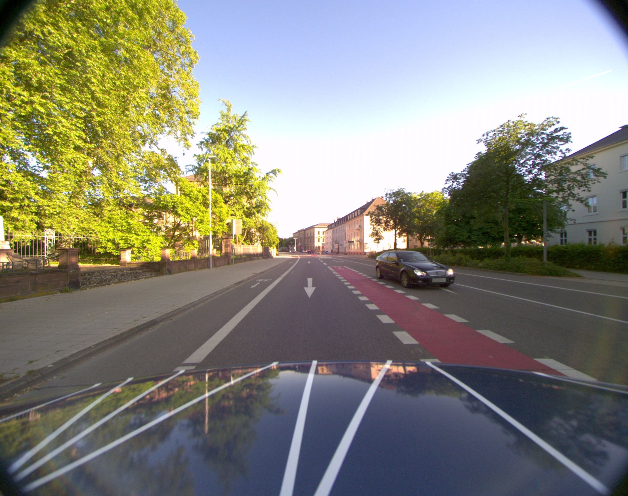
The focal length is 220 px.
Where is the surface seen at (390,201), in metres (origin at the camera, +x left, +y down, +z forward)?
(-10.82, -7.01, 31.73)

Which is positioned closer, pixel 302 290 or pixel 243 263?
pixel 302 290

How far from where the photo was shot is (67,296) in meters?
7.30

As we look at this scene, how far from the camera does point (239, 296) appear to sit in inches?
321

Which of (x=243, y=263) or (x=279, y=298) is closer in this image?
(x=279, y=298)

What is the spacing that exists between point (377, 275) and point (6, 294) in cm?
1281

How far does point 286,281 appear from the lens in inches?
455

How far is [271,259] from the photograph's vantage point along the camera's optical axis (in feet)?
109

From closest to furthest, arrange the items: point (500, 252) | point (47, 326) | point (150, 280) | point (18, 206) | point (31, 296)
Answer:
point (47, 326) < point (31, 296) < point (150, 280) < point (18, 206) < point (500, 252)

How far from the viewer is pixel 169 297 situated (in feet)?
24.8

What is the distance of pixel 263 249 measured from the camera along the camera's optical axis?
36.0 m

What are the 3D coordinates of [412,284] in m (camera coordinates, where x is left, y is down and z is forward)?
(-3.71, 1.31, 8.47)

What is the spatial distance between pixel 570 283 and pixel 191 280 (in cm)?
1857

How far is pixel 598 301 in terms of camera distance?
265 inches

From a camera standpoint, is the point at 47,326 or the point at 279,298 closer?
the point at 47,326

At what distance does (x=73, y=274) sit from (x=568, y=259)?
89.9 feet

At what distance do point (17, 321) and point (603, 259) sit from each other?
26.1 meters

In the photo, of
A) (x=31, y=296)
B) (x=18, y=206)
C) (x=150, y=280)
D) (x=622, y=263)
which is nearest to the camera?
(x=31, y=296)

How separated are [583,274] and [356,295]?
16.2m

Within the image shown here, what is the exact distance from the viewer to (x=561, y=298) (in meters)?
7.15

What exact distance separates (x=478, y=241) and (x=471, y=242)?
692 mm

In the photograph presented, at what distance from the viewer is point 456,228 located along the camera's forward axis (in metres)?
27.8

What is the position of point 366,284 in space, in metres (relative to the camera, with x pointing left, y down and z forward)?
(-2.37, 1.56, 10.16)
